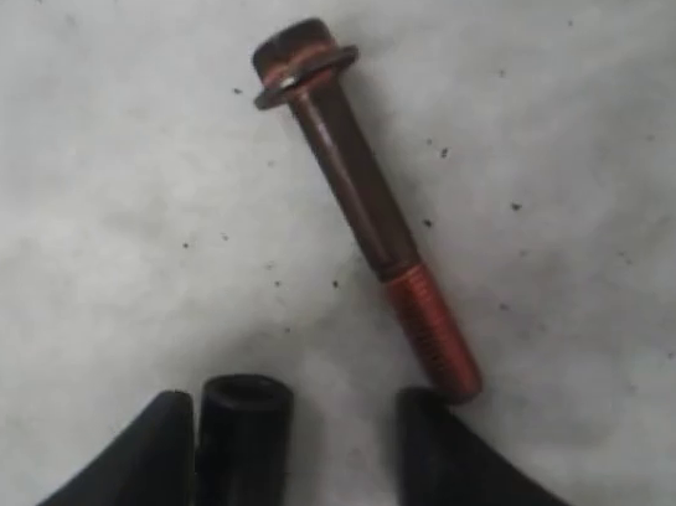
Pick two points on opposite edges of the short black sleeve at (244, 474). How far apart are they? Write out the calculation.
Real size ≈ 1.7 cm
Edge pixels: (195, 470), (284, 478)
Size in the image = sqrt((284 - 195)^2 + (478 - 470)^2) = 89 px
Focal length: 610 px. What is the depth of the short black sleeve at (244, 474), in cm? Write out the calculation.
Distance from the camera = focal length * real size / size in the image = 610 * 1.7 / 89 = 11.7 cm
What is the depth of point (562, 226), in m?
0.113
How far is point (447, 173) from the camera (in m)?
0.116
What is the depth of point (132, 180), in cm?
13.0
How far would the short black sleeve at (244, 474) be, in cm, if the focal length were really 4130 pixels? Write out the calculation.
Distance from the camera = focal length * real size / size in the image = 4130 * 1.7 / 89 = 78.9 cm
